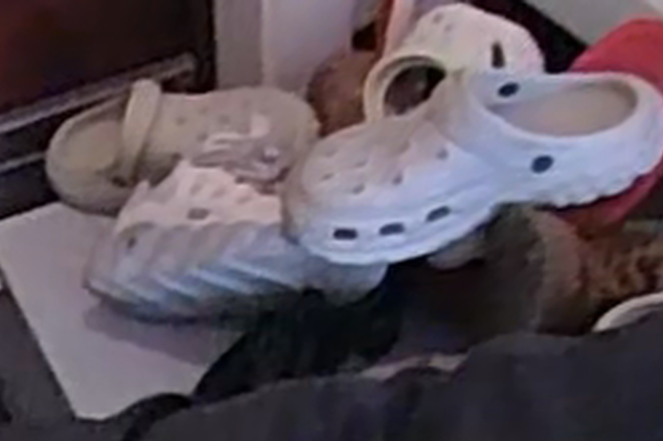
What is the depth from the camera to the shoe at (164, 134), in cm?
140.2
